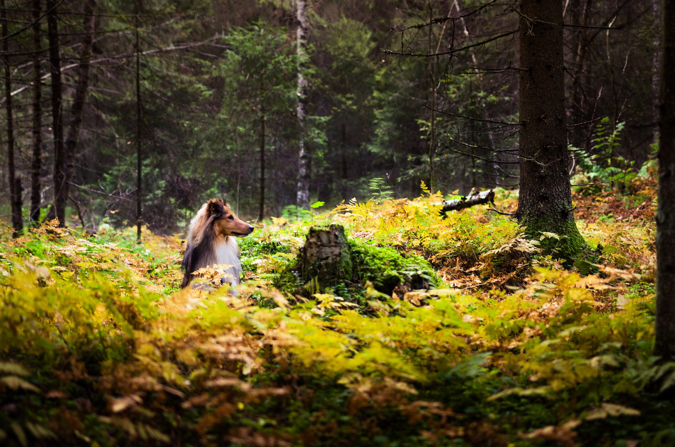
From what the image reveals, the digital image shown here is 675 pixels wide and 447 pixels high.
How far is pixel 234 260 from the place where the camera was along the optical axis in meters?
6.31

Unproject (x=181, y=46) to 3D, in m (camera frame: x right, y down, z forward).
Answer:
(-6.21, -7.02, 15.52)

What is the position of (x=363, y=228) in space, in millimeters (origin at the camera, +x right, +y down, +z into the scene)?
(452, 90, 6926)

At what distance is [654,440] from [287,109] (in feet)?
57.3

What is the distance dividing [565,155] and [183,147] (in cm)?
1868

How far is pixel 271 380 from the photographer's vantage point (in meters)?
3.04

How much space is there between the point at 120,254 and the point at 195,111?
45.8 ft

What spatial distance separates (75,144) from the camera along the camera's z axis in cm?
1448

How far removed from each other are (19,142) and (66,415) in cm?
1561

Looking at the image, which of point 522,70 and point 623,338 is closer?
point 623,338

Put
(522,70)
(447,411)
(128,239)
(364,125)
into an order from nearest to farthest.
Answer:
(447,411), (522,70), (128,239), (364,125)

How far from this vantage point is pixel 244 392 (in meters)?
2.71

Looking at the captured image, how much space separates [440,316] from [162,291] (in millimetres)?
4546

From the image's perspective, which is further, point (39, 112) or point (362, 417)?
point (39, 112)

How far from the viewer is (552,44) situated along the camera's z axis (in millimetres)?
6199

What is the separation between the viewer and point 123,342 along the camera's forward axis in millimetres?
3248

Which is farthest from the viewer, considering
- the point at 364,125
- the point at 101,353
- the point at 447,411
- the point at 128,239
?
the point at 364,125

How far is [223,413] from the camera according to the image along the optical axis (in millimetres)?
2346

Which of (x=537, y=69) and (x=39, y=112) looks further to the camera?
(x=39, y=112)

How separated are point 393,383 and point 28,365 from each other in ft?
8.53

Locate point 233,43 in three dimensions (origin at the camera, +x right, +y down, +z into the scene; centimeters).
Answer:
(-451, -782, 1697)

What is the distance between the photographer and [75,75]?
20234 millimetres

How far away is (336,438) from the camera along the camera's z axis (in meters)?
2.38
